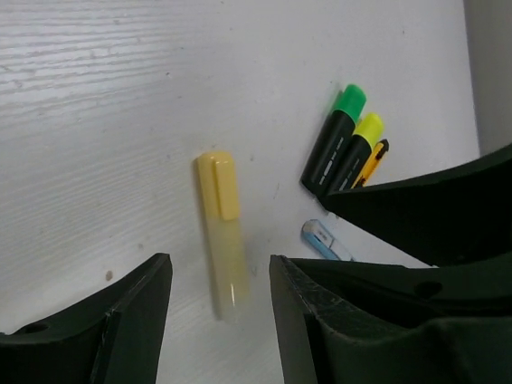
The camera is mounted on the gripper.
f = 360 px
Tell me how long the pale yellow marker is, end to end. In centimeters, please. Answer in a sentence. I'd put the pale yellow marker at 11.6 cm.
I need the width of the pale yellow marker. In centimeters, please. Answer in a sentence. I'd say 2.3 cm.
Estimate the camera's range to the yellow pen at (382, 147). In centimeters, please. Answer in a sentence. The depth is 35.1 cm.
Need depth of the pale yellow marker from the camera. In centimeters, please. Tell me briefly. 22.3 cm, roughly.
